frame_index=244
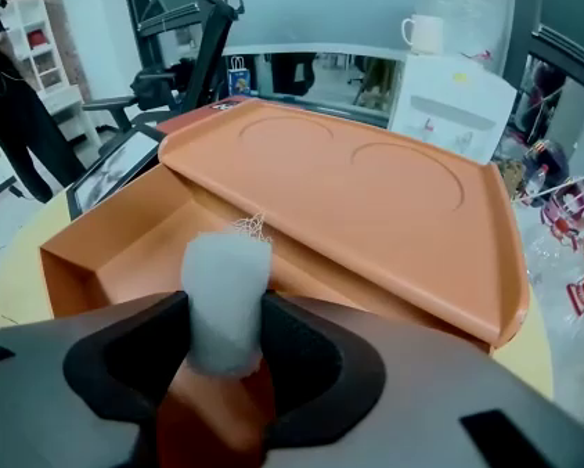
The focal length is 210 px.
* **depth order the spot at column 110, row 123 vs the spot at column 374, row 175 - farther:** spot at column 110, row 123
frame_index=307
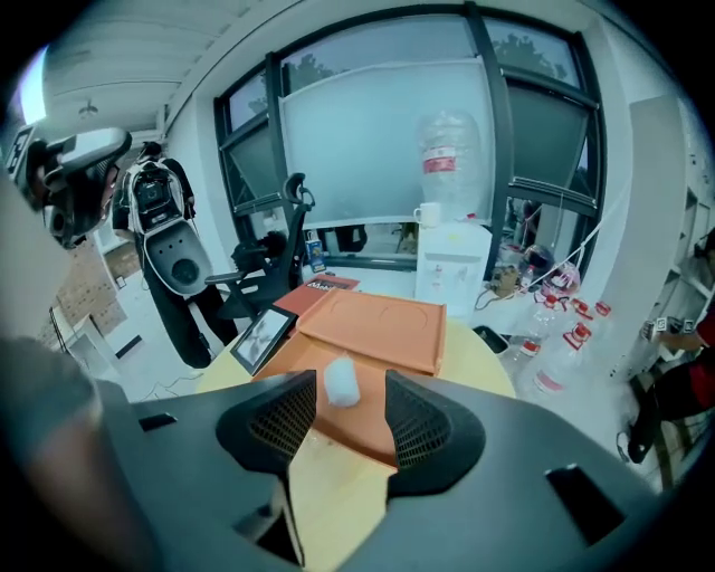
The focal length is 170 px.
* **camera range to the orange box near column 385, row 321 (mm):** 279
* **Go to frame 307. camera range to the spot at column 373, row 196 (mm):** 1202
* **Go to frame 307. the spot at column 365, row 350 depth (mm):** 237
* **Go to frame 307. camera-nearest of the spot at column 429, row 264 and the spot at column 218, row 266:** spot at column 429, row 264
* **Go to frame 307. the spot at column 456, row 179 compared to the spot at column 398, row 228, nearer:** spot at column 456, row 179
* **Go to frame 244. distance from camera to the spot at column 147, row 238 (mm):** 160
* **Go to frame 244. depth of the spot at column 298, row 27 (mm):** 821
